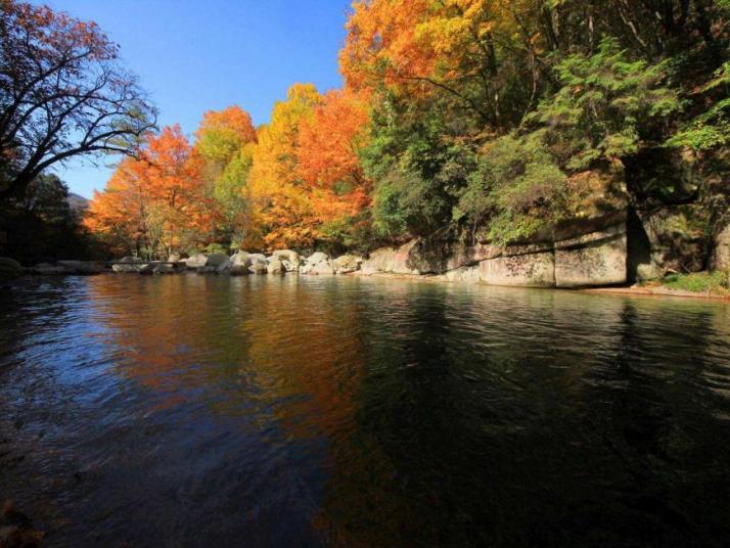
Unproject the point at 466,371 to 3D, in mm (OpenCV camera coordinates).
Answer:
(1337, 1284, 4602)

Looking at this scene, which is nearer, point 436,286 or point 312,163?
point 436,286

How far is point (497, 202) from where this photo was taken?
15.3m

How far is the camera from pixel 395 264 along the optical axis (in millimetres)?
23500

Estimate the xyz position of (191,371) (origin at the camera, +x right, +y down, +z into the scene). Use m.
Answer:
(-2.24, 1.26, 4.52)

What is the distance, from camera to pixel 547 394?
3.85m

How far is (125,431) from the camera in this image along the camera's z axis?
301cm

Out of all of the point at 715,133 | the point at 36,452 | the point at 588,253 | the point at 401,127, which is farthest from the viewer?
the point at 401,127

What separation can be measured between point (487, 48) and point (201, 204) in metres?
24.5

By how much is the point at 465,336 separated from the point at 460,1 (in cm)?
1417

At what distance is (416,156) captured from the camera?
18.2 metres

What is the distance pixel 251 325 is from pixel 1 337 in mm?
4073

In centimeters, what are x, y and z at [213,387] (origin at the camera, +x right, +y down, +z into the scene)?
(-174, 131, 401)

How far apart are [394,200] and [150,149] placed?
2116 centimetres

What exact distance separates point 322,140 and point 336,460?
2344 cm

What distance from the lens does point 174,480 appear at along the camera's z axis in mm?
2387

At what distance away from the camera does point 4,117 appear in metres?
10.4

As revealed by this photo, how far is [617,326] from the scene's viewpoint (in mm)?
7152

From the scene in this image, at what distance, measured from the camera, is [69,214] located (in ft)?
90.6

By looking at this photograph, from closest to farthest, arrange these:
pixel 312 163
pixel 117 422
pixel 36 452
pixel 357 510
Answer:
pixel 357 510 → pixel 36 452 → pixel 117 422 → pixel 312 163

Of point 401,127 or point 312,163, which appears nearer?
point 401,127

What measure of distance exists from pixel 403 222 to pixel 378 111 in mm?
6427

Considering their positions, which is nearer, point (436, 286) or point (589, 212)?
point (589, 212)
